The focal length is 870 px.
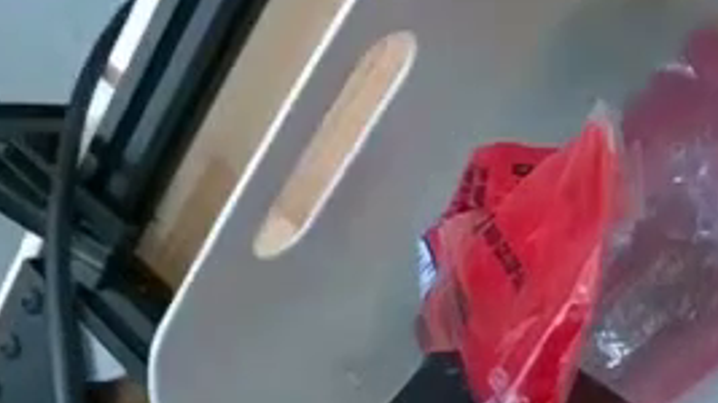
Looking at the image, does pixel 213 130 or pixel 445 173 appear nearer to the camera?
pixel 445 173

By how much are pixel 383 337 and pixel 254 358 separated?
5.0 cm

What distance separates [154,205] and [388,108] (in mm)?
121

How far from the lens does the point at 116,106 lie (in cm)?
26.7

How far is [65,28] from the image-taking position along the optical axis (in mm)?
1403

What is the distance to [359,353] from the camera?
23.7cm

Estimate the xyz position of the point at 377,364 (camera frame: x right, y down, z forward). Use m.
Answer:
(0.005, 0.045, 0.240)

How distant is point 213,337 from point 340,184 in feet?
0.14

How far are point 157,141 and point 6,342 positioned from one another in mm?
88

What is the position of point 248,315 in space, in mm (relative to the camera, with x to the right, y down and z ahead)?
(-25, 26, 198)

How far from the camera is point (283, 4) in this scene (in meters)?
0.26

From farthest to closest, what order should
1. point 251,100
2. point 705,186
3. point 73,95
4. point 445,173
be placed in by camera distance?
point 73,95 > point 251,100 > point 445,173 > point 705,186

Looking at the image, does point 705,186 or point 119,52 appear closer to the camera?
point 705,186

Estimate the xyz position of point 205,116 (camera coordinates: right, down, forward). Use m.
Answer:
(-0.046, -0.026, 0.272)

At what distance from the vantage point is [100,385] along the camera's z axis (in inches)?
11.18

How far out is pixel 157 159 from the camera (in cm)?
27.1

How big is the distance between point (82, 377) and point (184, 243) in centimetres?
5.1

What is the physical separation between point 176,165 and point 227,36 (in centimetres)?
4.6

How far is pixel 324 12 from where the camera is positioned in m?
0.25

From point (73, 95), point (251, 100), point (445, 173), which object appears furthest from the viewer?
point (73, 95)

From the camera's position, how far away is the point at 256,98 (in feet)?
0.86

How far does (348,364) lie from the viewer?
0.769ft

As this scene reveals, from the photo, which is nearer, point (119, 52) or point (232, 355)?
point (232, 355)
